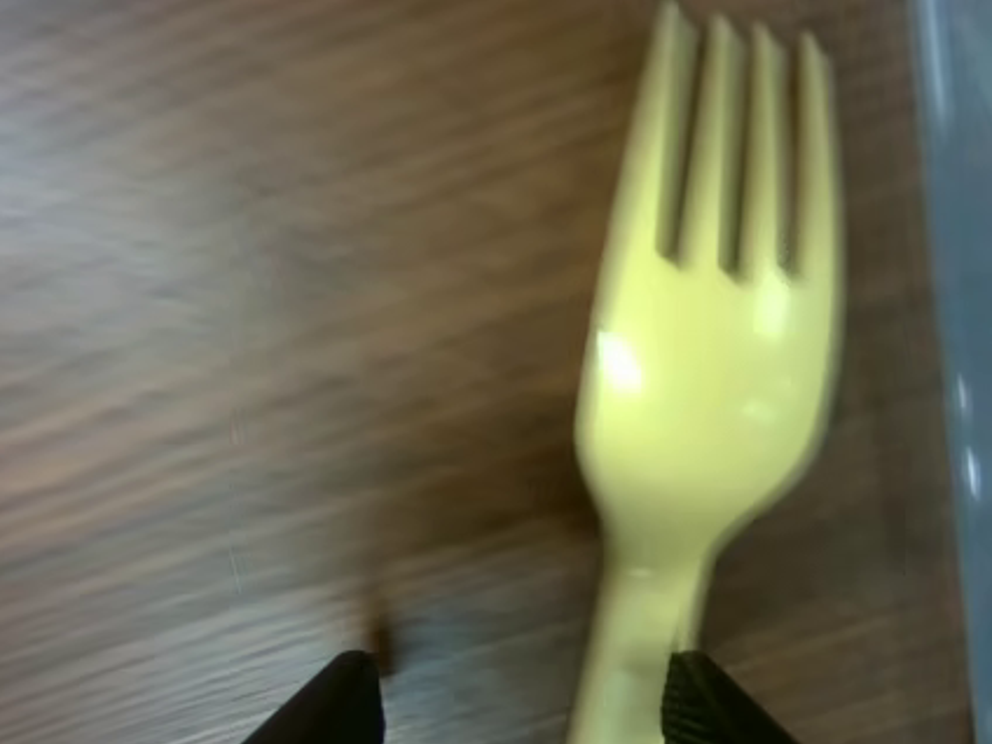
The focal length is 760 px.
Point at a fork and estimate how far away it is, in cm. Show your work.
Pixel: (712, 347)
Opposite edges: (579, 413), (812, 451)
Apparent span = √((812 - 579)² + (451 - 413)²) = 236 px
Real span ≈ 2.6 cm
Distance from the camera = focal length · real span / apparent span = 760 · 2.6 / 236 = 8.4 cm
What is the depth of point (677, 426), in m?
0.081
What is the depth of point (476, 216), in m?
0.081
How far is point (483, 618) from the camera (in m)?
0.098
